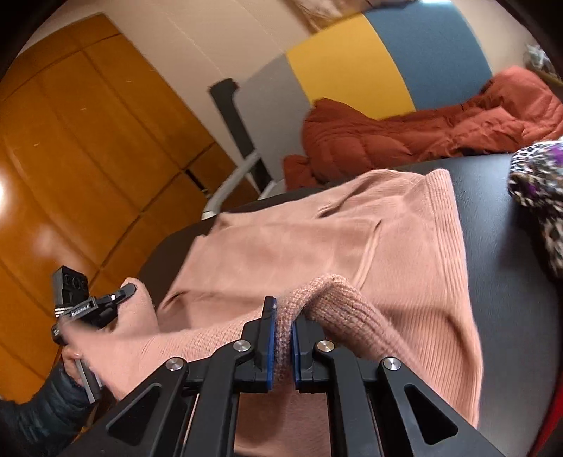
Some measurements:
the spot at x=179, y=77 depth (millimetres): 1005
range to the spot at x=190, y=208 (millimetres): 1237
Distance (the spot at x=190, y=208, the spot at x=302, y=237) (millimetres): 1171
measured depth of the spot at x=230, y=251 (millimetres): 323
